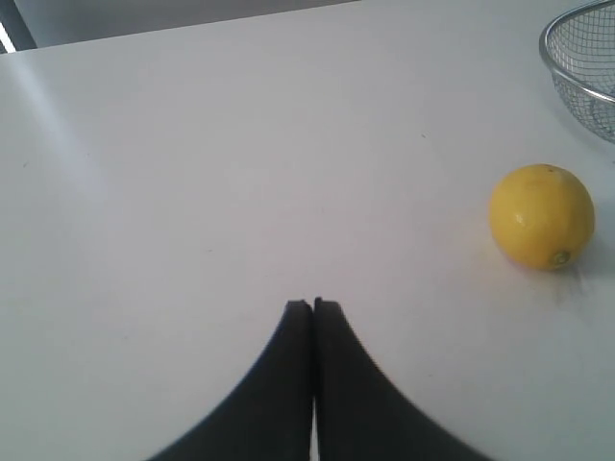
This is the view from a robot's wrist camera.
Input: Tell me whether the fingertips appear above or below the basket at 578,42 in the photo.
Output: The fingertips appear below the basket at 578,42 in the photo.
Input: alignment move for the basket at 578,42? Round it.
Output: Slide 23 centimetres to the right and 6 centimetres up.
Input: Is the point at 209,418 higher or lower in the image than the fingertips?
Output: In the image, the point at 209,418 appears lower than the fingertips.
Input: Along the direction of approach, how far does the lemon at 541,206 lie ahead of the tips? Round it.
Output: 14 centimetres in the pointing direction.
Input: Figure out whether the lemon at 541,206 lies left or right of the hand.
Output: Right for the lemon at 541,206.
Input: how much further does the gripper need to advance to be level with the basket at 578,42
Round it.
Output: Still 33 centimetres.
